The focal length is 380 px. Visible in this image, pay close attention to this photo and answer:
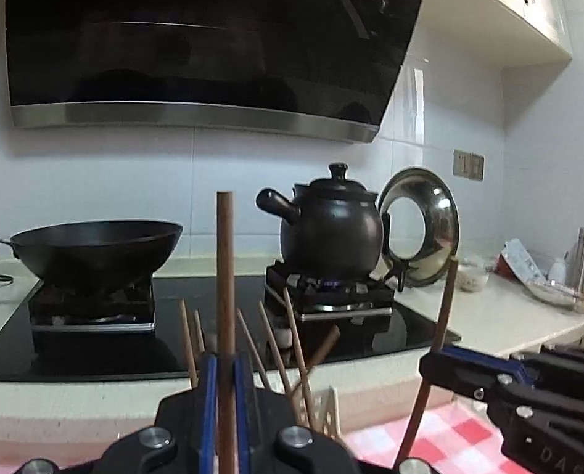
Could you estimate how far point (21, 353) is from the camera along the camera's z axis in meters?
0.418

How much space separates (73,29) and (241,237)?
25.89 inches

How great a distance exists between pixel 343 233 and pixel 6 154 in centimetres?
80.2

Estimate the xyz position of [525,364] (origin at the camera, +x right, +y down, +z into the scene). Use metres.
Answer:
(0.122, 0.060, 0.160)

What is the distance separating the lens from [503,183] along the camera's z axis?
1.389 meters

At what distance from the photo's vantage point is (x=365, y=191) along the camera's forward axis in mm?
726

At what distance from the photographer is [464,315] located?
78.7cm

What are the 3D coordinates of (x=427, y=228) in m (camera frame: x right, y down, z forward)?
(0.336, -0.026, 0.905)

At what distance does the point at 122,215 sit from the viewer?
0.866m

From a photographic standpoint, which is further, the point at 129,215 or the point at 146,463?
the point at 129,215

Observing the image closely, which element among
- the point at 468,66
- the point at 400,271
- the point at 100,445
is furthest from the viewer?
the point at 468,66

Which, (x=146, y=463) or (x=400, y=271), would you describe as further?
(x=400, y=271)

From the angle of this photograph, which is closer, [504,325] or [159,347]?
[159,347]

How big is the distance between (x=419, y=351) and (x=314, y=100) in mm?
606

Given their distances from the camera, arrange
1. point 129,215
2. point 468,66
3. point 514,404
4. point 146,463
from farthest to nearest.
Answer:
point 468,66
point 129,215
point 514,404
point 146,463

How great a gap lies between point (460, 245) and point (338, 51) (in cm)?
87.3

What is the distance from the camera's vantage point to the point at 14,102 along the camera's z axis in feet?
2.037

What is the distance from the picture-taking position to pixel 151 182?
884mm

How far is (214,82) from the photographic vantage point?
772 millimetres

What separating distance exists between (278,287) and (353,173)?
19.25 inches

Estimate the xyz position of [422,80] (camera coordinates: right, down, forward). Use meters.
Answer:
(0.454, -0.525, 1.157)

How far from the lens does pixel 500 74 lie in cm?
131.0

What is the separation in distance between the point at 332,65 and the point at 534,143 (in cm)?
93.3
